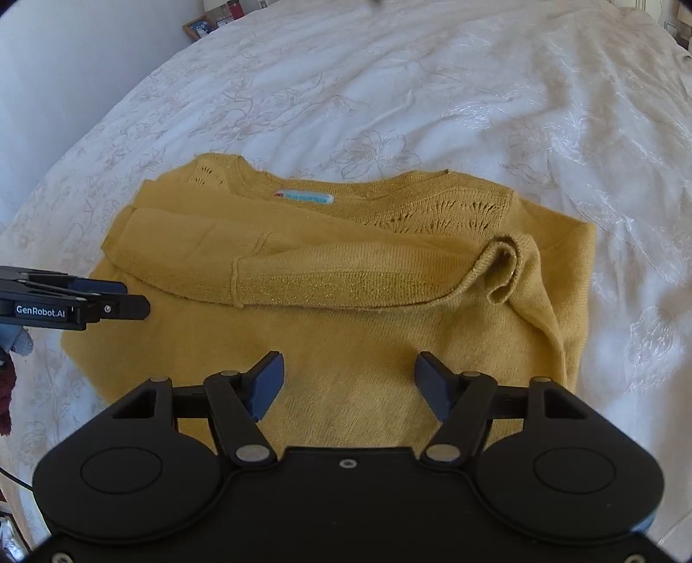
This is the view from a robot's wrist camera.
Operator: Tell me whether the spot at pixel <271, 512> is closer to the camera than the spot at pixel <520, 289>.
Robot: yes
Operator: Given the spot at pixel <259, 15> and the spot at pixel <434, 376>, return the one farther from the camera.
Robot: The spot at pixel <259, 15>, it's more distant.
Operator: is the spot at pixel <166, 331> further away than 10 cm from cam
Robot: yes
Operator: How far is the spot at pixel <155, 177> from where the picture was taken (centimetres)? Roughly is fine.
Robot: I'd say 34 cm.
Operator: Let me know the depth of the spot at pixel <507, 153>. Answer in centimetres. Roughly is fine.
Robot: The camera is 23 cm from the spot at pixel <507, 153>.
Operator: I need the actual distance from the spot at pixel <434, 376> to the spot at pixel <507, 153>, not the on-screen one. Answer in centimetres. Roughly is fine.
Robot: 21 cm
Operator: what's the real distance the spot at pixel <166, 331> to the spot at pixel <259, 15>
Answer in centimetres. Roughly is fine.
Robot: About 112 cm.
